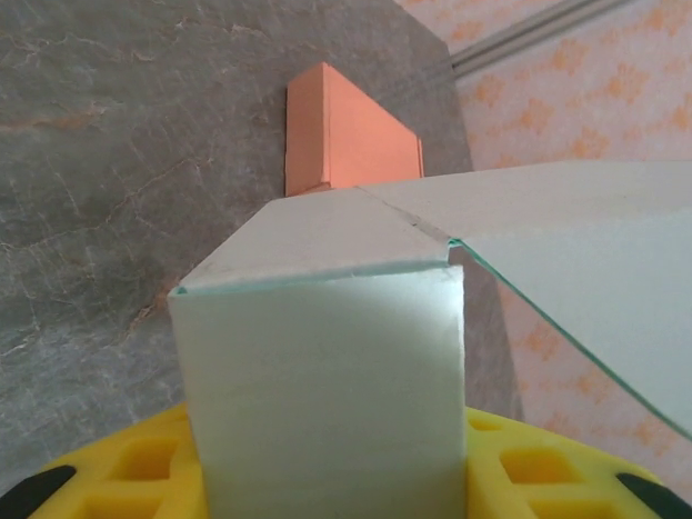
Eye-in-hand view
sensor-to-point at (428, 33) distance: 647 millimeters
nearest to cam (the point at (363, 177)|the point at (488, 395)): the point at (363, 177)
camera-to-point at (507, 410) distance: 625 millimeters
the point at (524, 375) depth (from camera): 692 millimeters
depth reading for the point at (588, 429): 644 millimeters
the point at (517, 402) observed depth: 667 millimeters
the point at (363, 177) ↔ the point at (524, 375) distance: 502 millimeters
